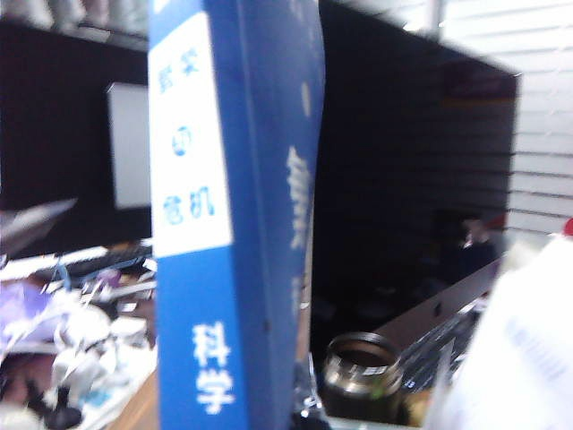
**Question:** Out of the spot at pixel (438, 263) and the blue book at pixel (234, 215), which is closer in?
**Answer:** The blue book at pixel (234, 215).

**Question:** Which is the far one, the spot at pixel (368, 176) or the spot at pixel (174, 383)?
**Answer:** The spot at pixel (368, 176) is more distant.

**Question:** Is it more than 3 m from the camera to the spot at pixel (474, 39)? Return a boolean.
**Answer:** False

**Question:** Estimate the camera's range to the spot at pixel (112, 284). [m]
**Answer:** The depth is 0.896 m.

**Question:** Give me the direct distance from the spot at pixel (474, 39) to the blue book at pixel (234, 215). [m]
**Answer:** My estimate is 1.361 m.

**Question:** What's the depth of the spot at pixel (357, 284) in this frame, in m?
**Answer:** It's about 0.493 m away.

